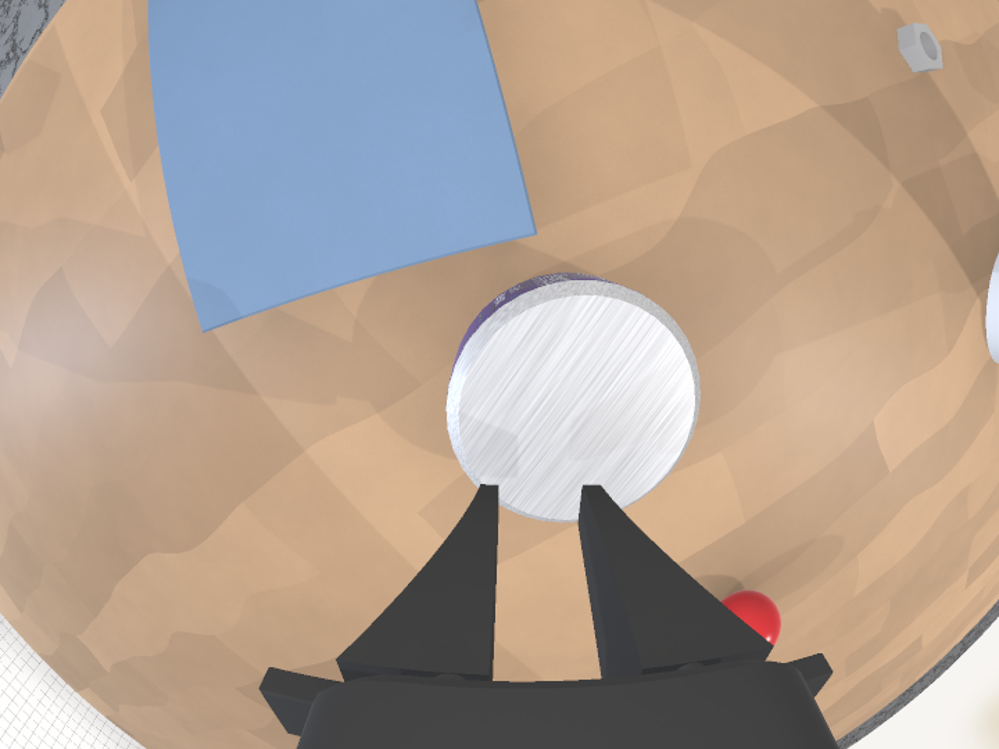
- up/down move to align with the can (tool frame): up 1.1 in
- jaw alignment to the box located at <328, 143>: left 2.3 in and up 4.1 in
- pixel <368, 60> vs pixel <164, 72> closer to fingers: pixel <368, 60>
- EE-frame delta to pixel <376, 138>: left 1.8 in, up 4.1 in and forward 0.5 in
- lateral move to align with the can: right 0.4 in
